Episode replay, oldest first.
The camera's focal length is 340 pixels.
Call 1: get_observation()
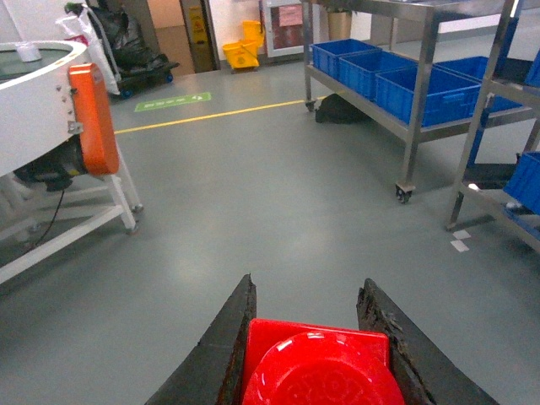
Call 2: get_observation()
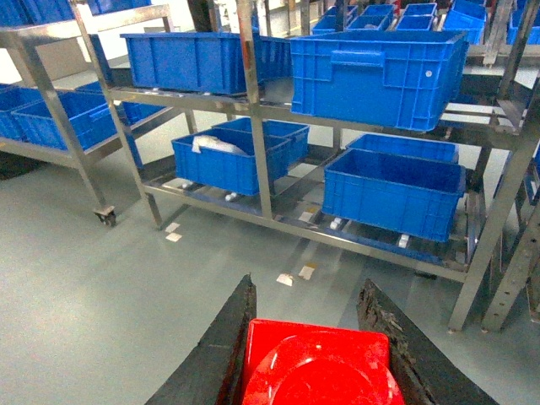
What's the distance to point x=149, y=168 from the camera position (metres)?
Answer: 1.51
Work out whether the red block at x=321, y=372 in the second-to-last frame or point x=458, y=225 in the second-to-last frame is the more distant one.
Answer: point x=458, y=225 in the second-to-last frame
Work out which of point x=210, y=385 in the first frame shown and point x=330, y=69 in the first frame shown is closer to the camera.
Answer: point x=210, y=385 in the first frame shown
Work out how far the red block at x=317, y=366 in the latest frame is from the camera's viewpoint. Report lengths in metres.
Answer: 0.07
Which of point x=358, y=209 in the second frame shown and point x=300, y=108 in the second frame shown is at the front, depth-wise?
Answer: point x=300, y=108 in the second frame shown
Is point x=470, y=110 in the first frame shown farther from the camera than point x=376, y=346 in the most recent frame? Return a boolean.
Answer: true
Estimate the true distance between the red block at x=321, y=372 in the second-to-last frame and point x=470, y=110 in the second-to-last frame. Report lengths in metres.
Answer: 1.84
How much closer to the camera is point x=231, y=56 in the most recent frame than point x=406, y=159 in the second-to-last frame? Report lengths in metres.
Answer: 0.61
